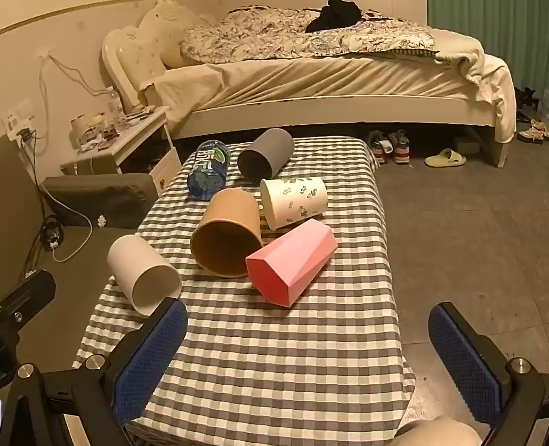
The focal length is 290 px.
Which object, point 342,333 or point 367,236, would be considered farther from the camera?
point 367,236

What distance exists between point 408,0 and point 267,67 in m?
1.899

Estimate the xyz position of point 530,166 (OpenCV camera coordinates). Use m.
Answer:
(1.533, -0.339, 1.220)

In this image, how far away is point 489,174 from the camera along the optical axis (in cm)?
122.5

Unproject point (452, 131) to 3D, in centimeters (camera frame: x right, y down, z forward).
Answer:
(109.2, -57.4, 149.8)

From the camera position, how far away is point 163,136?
4.587 ft

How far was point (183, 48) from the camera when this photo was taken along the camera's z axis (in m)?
1.482

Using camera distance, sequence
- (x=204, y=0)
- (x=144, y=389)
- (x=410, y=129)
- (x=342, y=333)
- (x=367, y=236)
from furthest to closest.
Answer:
(x=204, y=0)
(x=410, y=129)
(x=367, y=236)
(x=342, y=333)
(x=144, y=389)

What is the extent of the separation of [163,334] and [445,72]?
4.752 ft

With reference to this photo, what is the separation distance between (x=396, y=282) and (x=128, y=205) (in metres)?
0.892

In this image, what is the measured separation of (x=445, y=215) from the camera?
1.068 meters

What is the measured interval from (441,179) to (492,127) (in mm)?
433

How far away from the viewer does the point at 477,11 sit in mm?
1725

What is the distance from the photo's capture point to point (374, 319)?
0.284 m

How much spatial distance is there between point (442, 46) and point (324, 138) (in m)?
0.950

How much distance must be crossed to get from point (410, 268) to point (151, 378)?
0.982m

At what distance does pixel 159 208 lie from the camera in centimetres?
51.5

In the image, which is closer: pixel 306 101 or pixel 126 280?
pixel 126 280

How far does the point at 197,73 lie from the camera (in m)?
1.333

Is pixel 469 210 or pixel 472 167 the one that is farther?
pixel 472 167

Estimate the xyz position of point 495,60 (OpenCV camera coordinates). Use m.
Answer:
(1.055, -0.811, 0.946)

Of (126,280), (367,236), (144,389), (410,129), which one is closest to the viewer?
(144,389)

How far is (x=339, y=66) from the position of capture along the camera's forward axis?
1154 mm
